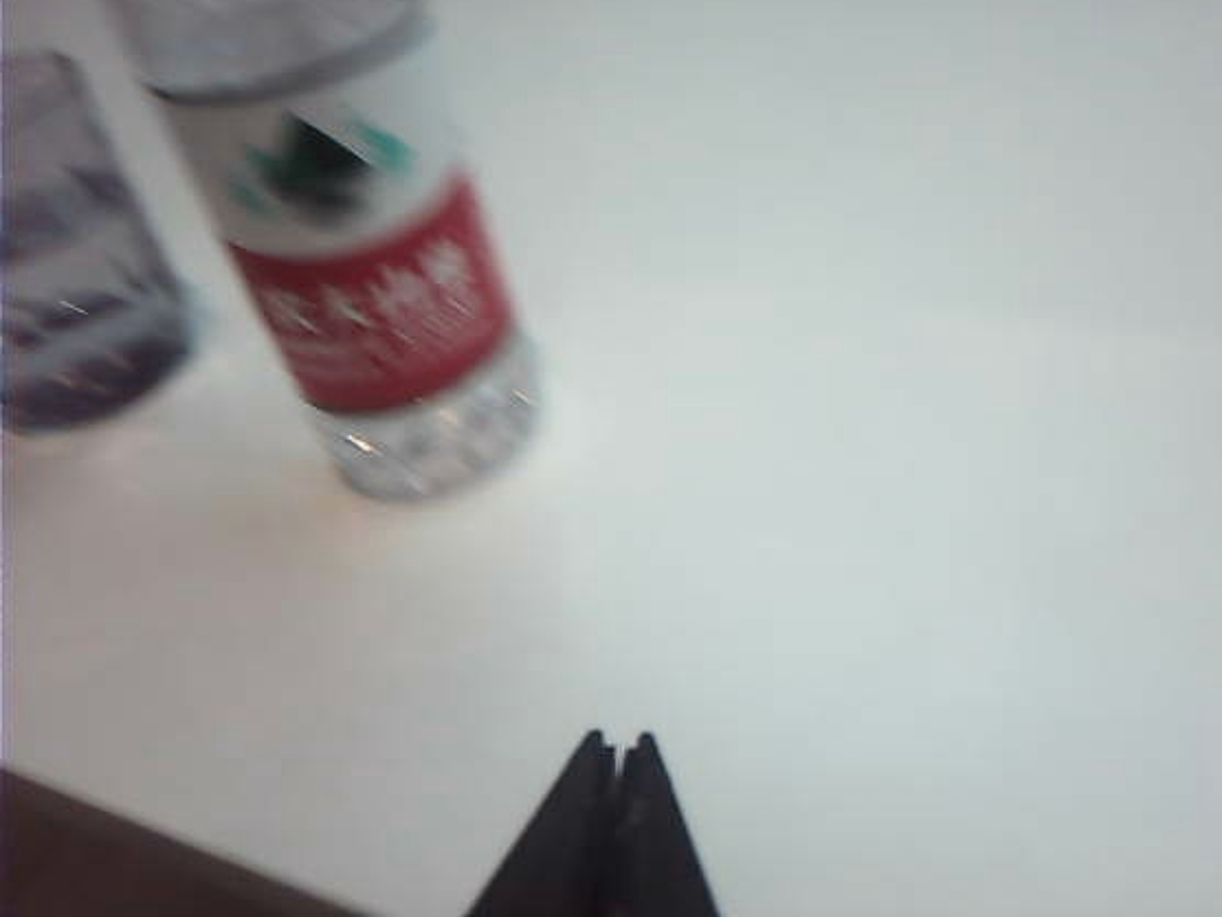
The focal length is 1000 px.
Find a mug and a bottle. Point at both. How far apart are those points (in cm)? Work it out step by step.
Mug: at (78, 258), depth: about 30.8 cm
Bottle: at (363, 258), depth: about 21.7 cm
Difference across the image: about 12.0 cm
Depth difference = 30.8 - 21.7 = 9.1 cm
Straight-line distance = sqrt(difference across the image^2 + depth difference^2) = sqrt(12.0^2 + 9.1^2) = 15.1 cm
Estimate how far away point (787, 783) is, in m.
0.203
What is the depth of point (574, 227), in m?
0.393
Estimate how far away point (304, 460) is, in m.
0.303
